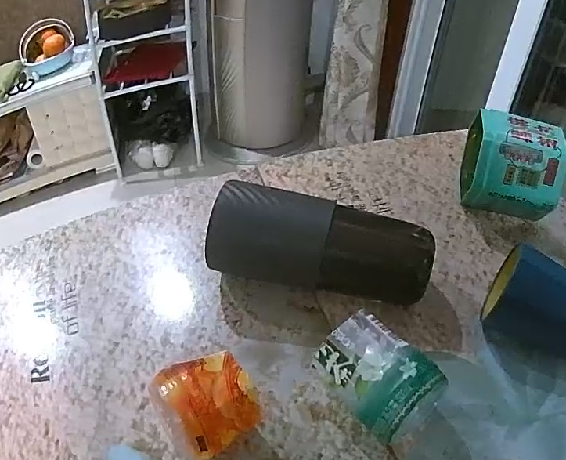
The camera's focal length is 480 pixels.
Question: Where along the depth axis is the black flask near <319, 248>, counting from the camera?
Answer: ~36.3 cm

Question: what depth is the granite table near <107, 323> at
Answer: ~40.2 cm

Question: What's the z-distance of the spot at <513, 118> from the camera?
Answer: ~44.5 cm

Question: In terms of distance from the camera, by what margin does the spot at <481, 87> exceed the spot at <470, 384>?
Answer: ~147.3 cm

